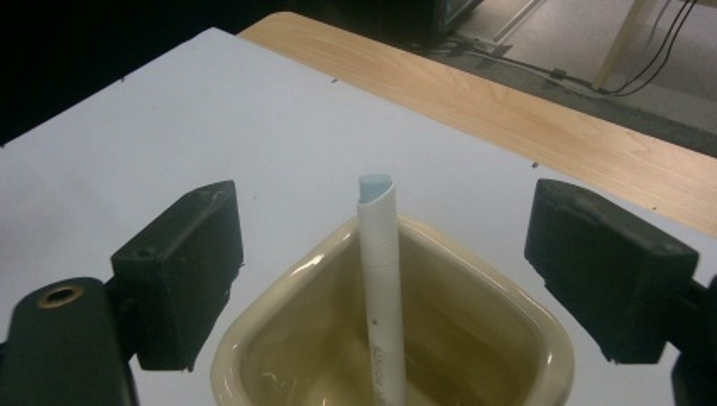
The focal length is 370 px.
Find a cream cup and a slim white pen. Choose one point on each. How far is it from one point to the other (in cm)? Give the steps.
Cream cup: pixel (499, 325), depth ≈ 11.9 cm
Slim white pen: pixel (379, 286), depth ≈ 12.1 cm
Gap across the image ≈ 4.1 cm
Depth gap = 12.1 − 11.9 = 0.2 cm
Distance = √(gap across the image² + depth gap²) = √(4.1² + 0.2²) = 4.1 cm
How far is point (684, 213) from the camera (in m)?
0.264
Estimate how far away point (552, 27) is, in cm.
163.9
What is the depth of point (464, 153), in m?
0.286
